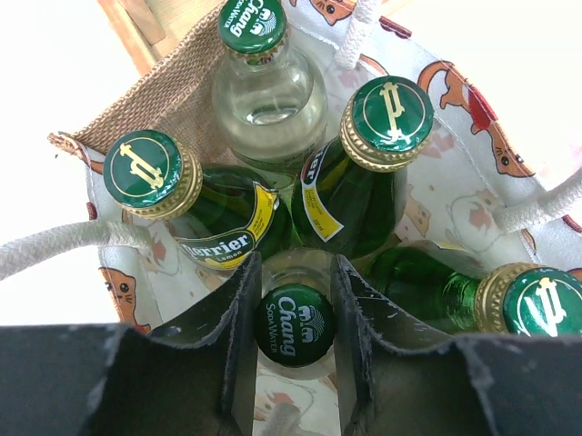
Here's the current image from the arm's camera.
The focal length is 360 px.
Could you estimate how far the spot at (366, 53) is from the camera, in cm? Tell me briefly.
The z-distance from the camera to the spot at (366, 53) is 17.1 cm.
From the camera, how far is the spot at (135, 283), in cm? Tell me briefly.
Looking through the camera, the spot at (135, 283) is about 15.0 cm away.
Please tell me the depth of the spot at (422, 120) as seen from the camera. [cm] Tell me briefly.
The z-distance from the camera to the spot at (422, 120) is 10.3 cm.
Looking at this photo, is the spot at (111, 119) farther from the camera than the spot at (24, 229)?
no
What's the camera depth reading for the spot at (479, 144), in cm? Tell me briefly.
From the lens, the spot at (479, 144) is about 15.6 cm away.
